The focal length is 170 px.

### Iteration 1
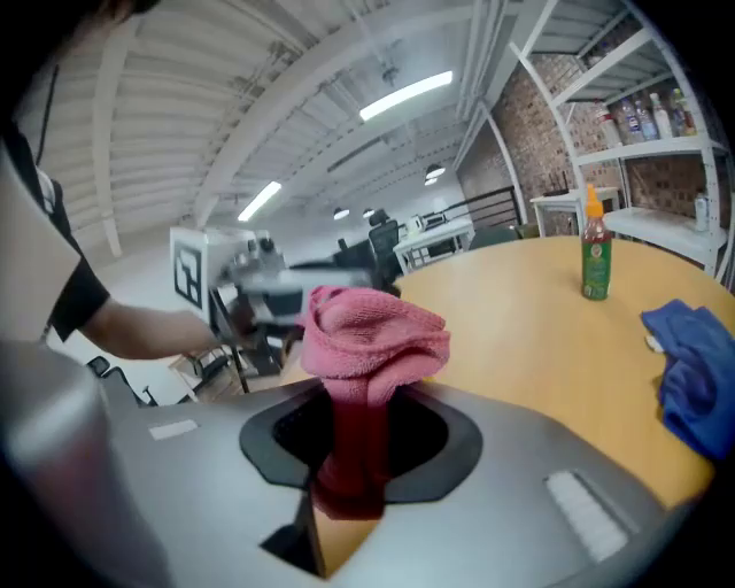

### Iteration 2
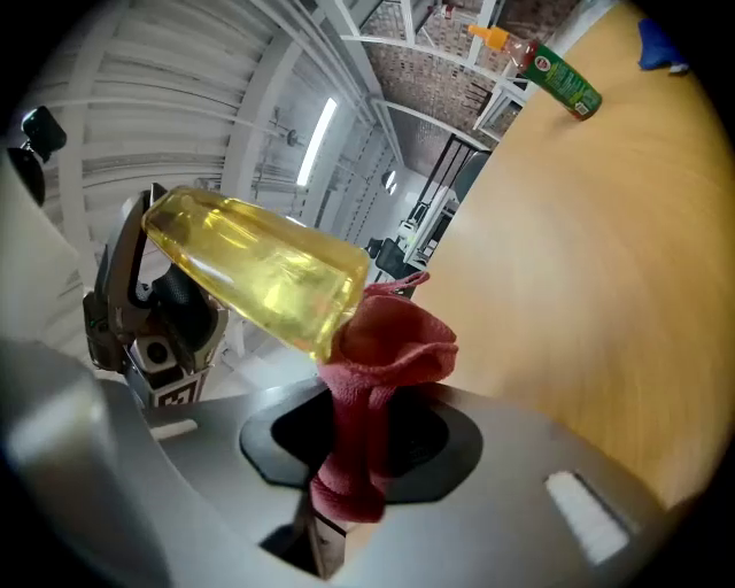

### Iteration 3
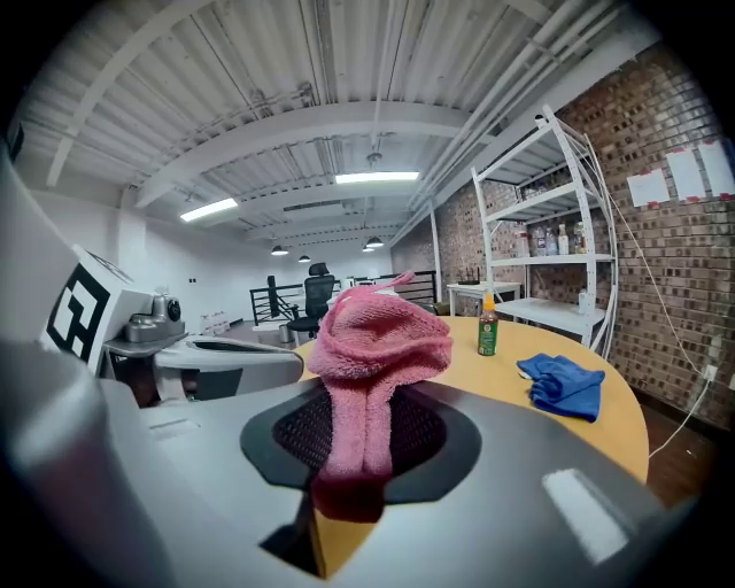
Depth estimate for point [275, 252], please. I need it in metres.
About 4.79 m from the camera.

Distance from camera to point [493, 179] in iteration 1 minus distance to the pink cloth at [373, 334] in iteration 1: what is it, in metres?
Point [493, 179] in iteration 1 is 2.97 m farther back.

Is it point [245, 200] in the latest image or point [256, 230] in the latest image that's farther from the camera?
Point [256, 230] in the latest image is the more distant one.

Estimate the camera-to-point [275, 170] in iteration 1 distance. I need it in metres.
Close to 2.84 m.

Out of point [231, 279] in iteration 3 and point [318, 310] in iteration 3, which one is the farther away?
Point [231, 279] in iteration 3 is deeper.

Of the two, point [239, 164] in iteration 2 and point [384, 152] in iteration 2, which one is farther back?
Probably point [384, 152] in iteration 2.

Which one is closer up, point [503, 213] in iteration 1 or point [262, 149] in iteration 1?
Point [262, 149] in iteration 1 is in front.

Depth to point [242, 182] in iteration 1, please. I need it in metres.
Approximately 2.60 m.

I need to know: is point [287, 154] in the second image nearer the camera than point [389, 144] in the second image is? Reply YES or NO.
YES

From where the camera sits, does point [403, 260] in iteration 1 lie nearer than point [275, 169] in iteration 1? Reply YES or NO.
YES

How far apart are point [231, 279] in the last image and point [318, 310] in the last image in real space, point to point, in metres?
Best guess: 4.03 m.

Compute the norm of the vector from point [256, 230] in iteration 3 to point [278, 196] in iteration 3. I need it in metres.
~2.41 m

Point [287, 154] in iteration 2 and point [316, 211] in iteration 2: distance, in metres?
~1.30 m

